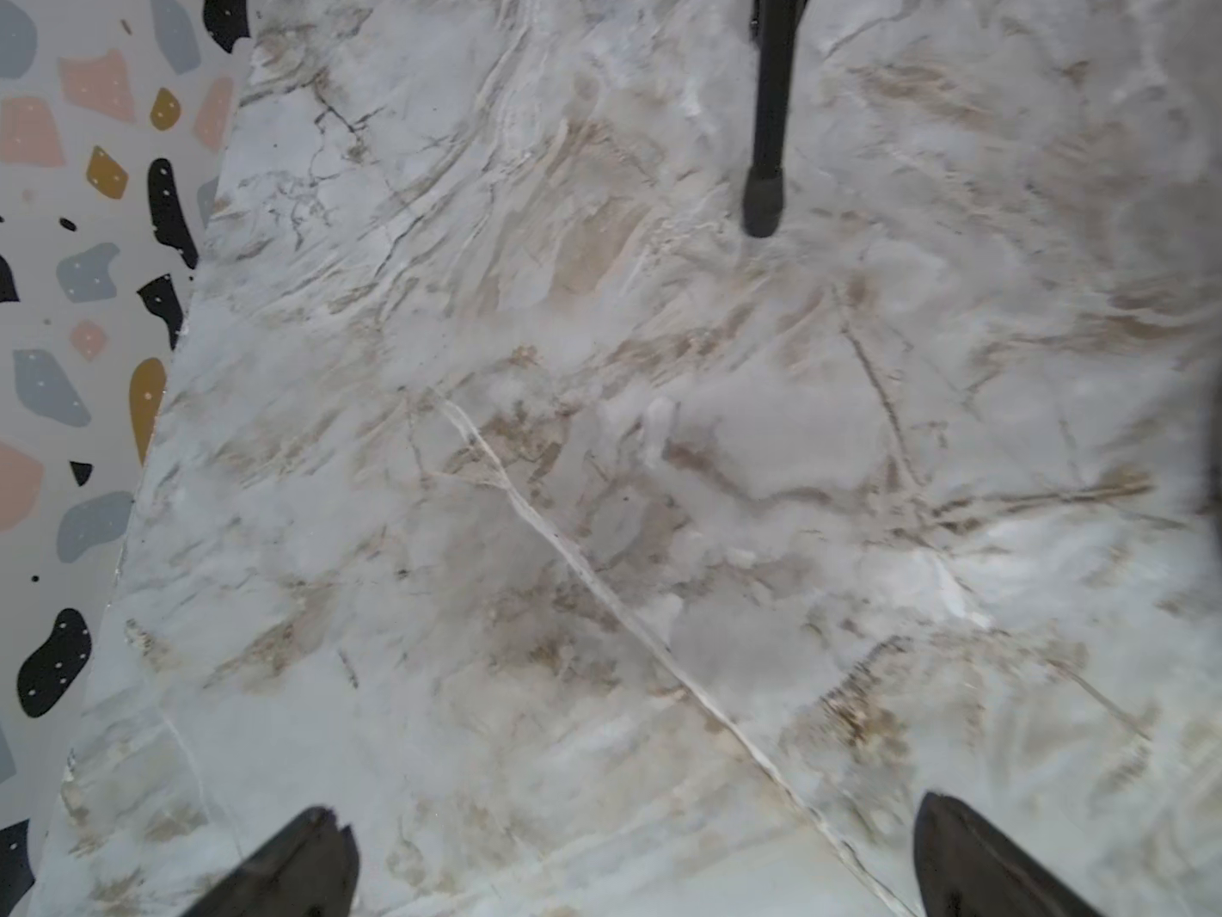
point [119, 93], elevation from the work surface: 1.5 cm.
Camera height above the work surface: 22.8 cm.
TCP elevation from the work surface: 12.3 cm.
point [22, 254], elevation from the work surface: 3.0 cm.
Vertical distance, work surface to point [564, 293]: 0.0 cm.
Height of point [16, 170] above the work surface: 4.2 cm.
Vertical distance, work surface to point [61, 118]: 3.3 cm.
